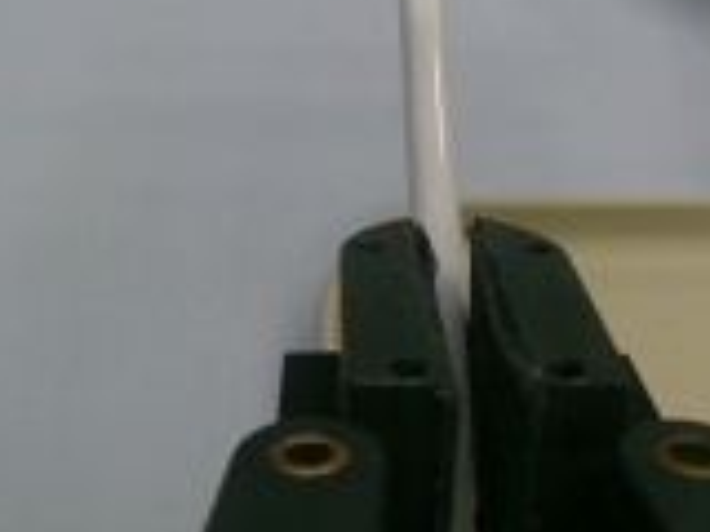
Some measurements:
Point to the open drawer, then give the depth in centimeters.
I don't see the open drawer anywhere in the frame.
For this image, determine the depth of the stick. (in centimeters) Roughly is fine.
14 centimeters
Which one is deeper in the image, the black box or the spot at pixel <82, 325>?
This photo doesn't show any black box.
